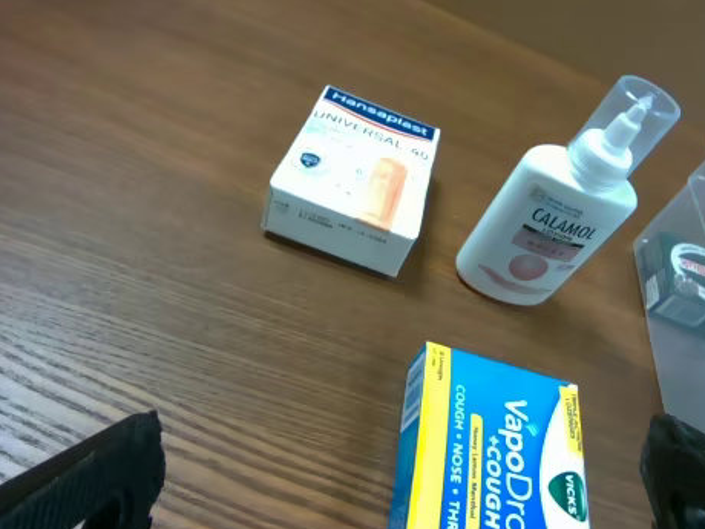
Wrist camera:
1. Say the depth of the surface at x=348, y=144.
The surface at x=348, y=144 sits about 285 millimetres away.
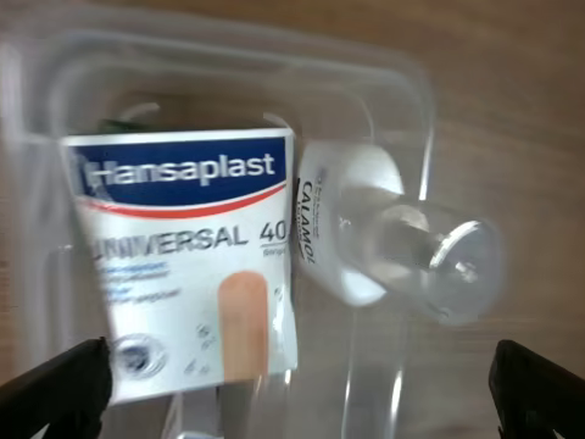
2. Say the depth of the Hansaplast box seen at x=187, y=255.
The Hansaplast box seen at x=187, y=255 sits about 148 millimetres away.
